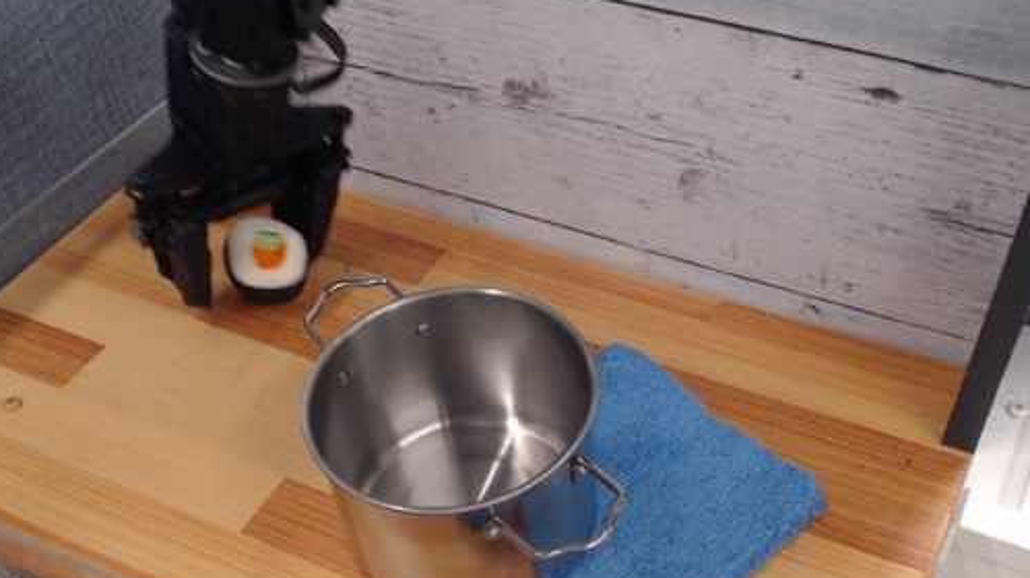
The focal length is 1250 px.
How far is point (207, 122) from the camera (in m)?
0.483
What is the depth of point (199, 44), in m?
0.460
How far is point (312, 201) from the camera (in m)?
0.529
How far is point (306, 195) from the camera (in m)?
0.531
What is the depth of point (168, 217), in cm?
48.6
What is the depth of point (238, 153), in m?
0.482
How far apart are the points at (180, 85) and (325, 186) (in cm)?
7.2
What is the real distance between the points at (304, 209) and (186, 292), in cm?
6.3
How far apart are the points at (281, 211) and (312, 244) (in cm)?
2.1
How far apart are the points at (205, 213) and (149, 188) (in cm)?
3.3
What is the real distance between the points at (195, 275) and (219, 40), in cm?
9.9
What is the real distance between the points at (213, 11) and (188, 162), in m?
0.064
